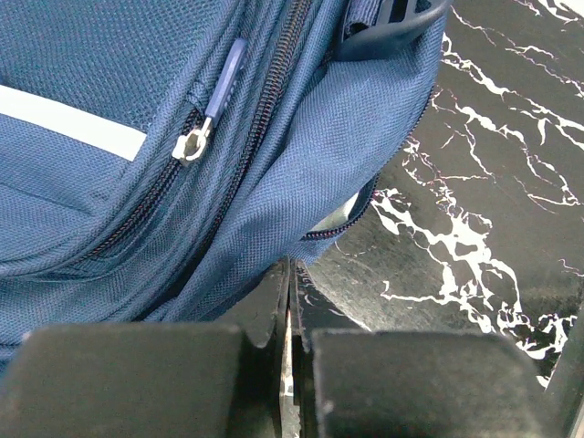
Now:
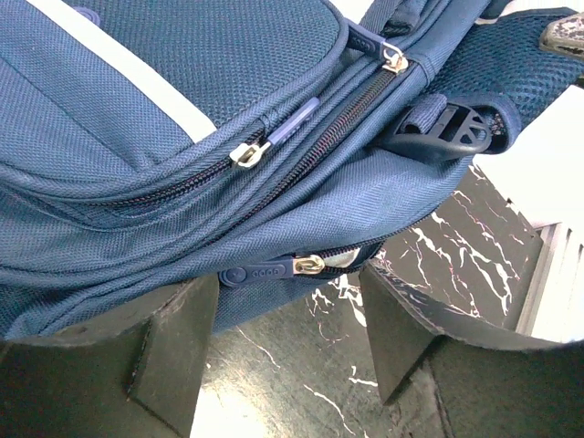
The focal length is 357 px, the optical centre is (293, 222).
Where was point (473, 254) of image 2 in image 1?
[561, 124]
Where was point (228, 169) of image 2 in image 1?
moved
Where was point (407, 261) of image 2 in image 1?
[453, 149]
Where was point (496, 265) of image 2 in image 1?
out of view
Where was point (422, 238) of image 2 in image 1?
[473, 118]
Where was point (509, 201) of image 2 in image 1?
out of view
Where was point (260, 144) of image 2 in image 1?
moved
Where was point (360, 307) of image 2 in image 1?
[389, 212]
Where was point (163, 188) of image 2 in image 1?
moved
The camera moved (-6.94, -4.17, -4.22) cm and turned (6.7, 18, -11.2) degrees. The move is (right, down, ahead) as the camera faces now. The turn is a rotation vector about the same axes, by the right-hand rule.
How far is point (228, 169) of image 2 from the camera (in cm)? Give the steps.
Match in image 1: it moved, so can't triangulate
Estimated depth ≈ 10.3 cm
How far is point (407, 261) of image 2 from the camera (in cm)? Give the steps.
Match in image 1: (453, 149)
Lens distortion: small
Corrected for the turn = (453, 149) rotated by (-6.7, -18, 11.2) degrees = (337, 215)
Disparity in x = 337 - 407 = -70 px
Pixels from centre = 337 - 293 = 44 px
Depth = (focal length · move right - pixels from centre · move ahead) / disparity = (357 · (-6.94) - 44 · (-4.22)) / (-70) = (-2477.58 - (-185.68)) / (-70) = -2291.9 / (-70) = 32.7 cm
